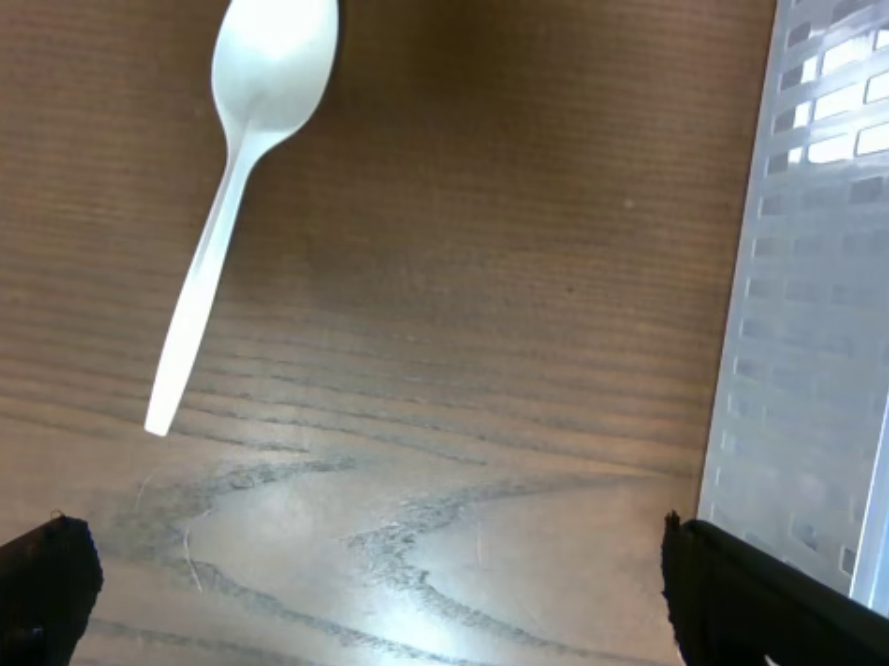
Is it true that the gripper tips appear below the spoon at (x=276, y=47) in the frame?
Yes
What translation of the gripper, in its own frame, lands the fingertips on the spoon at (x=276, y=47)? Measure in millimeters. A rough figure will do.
Left by 31 mm / up by 70 mm / forward by 149 mm
